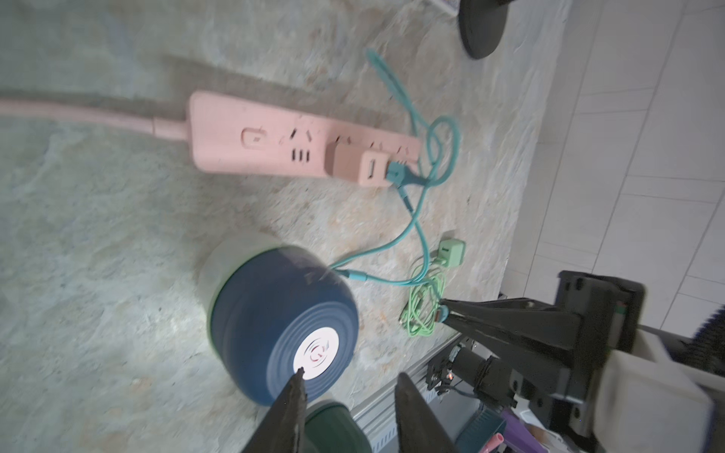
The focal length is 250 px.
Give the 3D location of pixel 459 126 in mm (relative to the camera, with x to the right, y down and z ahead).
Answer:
(162, -156, 380)

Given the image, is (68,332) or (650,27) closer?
(68,332)

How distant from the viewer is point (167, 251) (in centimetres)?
17.9

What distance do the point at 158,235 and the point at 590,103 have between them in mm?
814

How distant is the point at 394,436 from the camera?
1.618 ft

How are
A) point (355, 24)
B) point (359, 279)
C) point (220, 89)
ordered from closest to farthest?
point (220, 89)
point (355, 24)
point (359, 279)

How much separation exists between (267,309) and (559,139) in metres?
0.767

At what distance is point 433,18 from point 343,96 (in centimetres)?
15.6

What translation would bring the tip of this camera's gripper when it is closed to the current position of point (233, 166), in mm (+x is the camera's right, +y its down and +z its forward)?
(-79, -95, 73)

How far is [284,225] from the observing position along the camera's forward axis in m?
0.233

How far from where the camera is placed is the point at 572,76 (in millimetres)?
571

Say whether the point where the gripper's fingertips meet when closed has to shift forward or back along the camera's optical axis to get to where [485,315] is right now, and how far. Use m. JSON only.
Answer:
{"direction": "forward", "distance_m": 0.088}

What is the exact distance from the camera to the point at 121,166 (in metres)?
0.152

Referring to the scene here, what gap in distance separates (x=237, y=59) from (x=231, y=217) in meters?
0.106

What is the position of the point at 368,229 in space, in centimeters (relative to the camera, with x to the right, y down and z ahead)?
(2.1, -0.9, 30.7)

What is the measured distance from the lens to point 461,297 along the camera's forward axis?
0.547 metres

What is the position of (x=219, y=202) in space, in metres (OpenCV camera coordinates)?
(-0.100, -0.026, 0.193)

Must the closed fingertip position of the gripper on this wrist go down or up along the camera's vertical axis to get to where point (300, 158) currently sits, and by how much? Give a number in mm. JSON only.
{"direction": "up", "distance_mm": 108}

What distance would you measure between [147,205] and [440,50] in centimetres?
34.2

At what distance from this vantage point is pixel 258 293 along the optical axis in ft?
0.438

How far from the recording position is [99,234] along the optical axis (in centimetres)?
15.3

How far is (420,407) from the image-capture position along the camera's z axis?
74 mm

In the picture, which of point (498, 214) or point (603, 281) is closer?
point (603, 281)

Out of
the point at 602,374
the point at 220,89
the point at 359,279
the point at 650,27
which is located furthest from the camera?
the point at 650,27

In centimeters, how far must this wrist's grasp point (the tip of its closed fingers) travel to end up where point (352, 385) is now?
30.9

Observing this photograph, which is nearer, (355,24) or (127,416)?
(127,416)

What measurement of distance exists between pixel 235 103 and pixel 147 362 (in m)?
0.185
